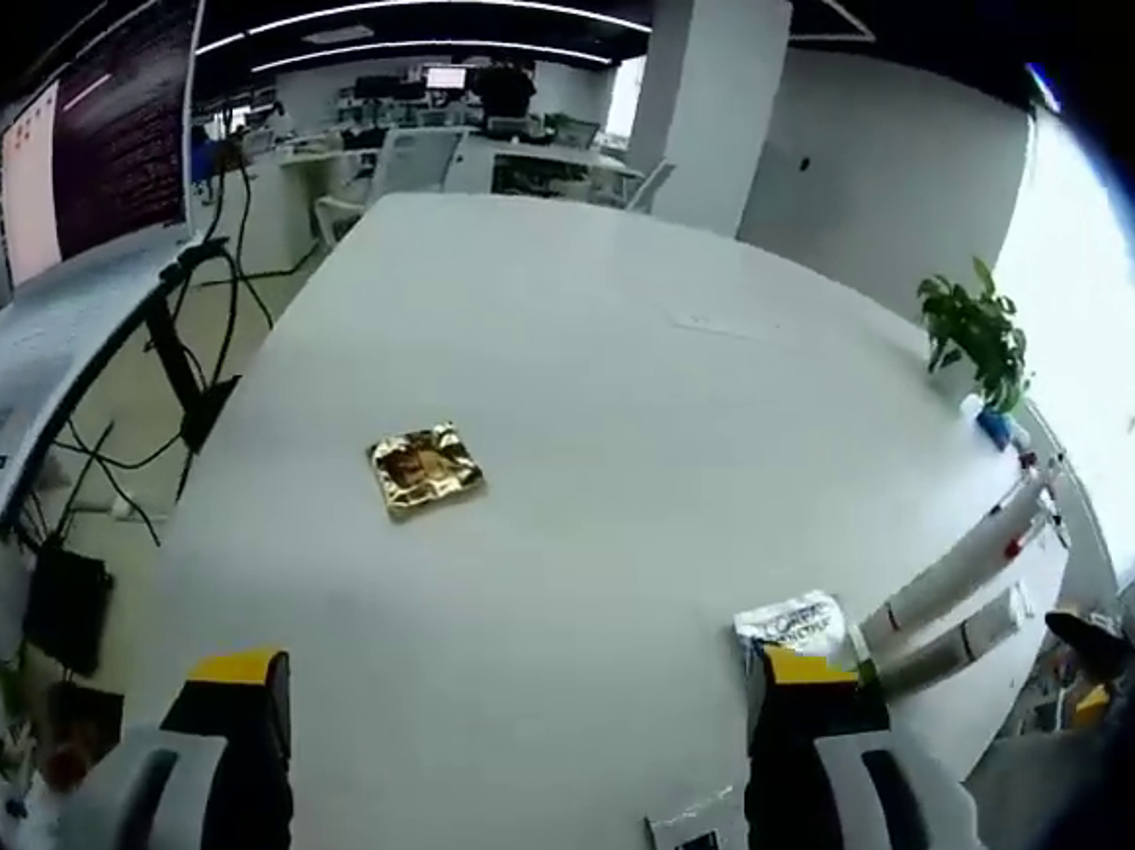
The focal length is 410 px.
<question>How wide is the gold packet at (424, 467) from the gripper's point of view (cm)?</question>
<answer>6.2 centimetres</answer>
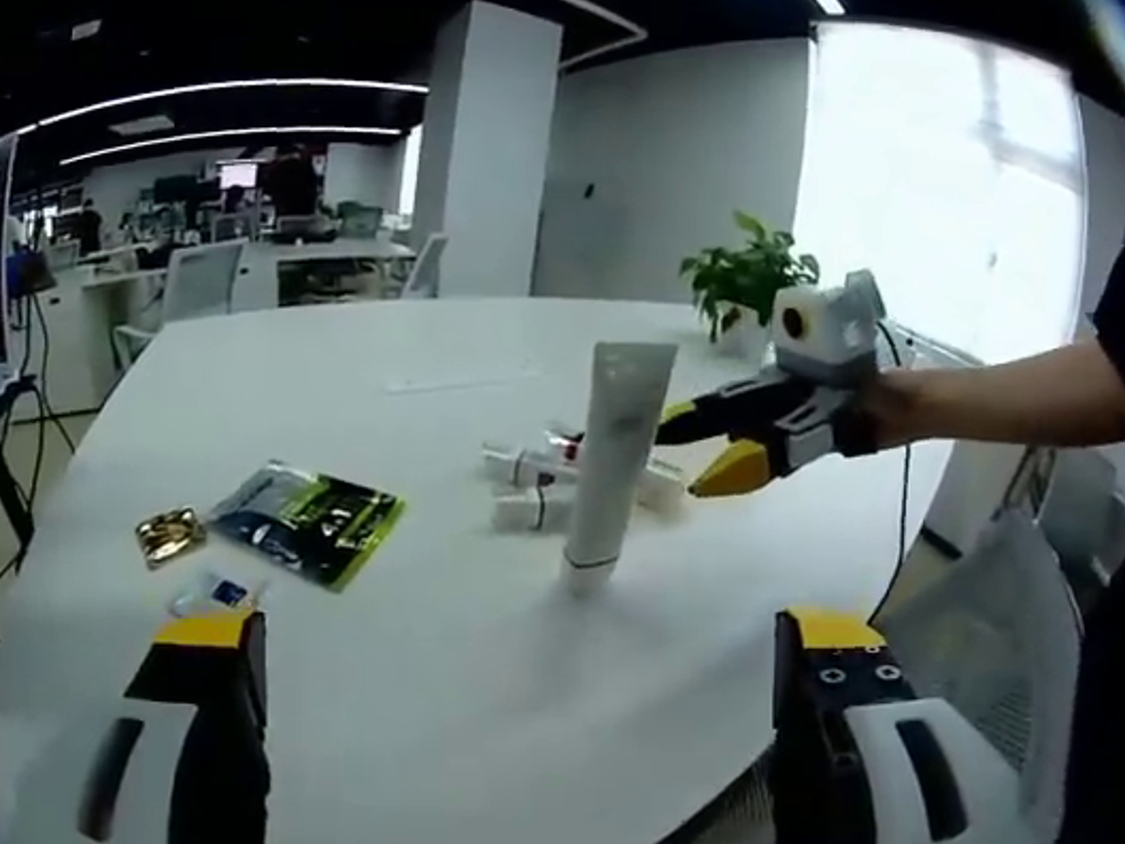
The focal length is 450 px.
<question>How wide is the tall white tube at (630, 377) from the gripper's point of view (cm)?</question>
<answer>4.1 centimetres</answer>
